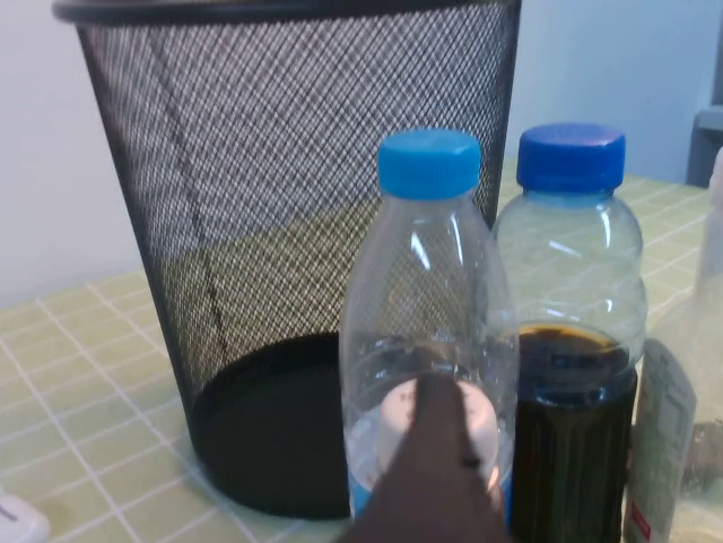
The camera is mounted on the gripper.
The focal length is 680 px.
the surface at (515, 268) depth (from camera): 28.8 centimetres
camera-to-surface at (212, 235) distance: 35.5 centimetres
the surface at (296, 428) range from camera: 42.0 centimetres
